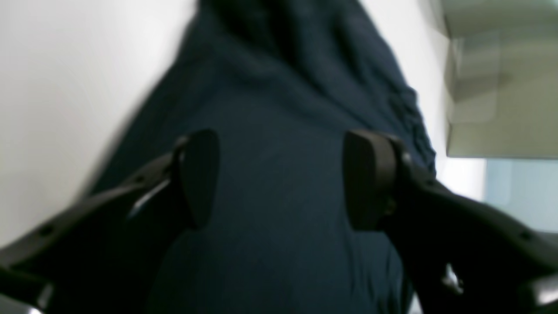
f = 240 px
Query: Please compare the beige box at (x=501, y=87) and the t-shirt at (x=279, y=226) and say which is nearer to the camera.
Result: t-shirt
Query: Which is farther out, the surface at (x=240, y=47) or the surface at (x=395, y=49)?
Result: surface at (x=395, y=49)
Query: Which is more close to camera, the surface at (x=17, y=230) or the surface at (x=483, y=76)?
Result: surface at (x=17, y=230)
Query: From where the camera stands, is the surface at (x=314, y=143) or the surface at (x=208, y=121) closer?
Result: surface at (x=208, y=121)
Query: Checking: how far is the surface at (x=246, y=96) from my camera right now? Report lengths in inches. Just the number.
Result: 8
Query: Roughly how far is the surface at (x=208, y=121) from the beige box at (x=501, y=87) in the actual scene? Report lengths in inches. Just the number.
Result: 31
